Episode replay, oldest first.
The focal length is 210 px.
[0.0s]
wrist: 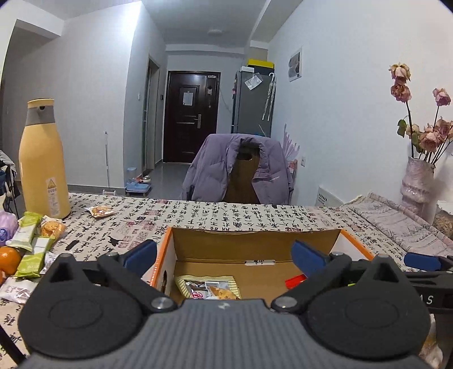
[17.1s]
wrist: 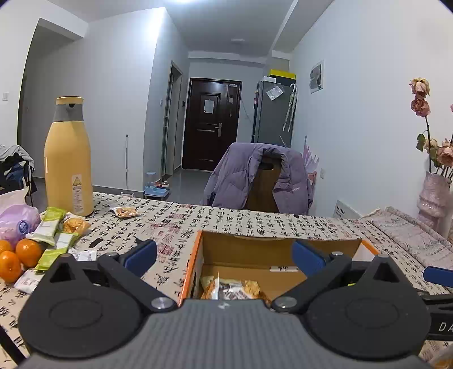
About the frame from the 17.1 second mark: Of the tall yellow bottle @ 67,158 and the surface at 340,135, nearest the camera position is the tall yellow bottle @ 67,158.
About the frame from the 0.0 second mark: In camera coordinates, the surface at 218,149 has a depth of one hundred fifteen centimetres.
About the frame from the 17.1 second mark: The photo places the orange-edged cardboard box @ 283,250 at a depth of thirty-five centimetres.
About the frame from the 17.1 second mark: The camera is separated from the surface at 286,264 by thirty-six centimetres.
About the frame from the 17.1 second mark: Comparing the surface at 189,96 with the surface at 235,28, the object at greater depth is the surface at 189,96.
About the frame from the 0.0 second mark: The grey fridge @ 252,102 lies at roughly two hundred eighty centimetres from the camera.
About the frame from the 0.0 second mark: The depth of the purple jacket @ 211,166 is one hundred fourteen centimetres.
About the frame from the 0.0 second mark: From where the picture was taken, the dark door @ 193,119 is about four hundred thirty-nine centimetres away.
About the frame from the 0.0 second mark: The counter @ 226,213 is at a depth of fifty-seven centimetres.
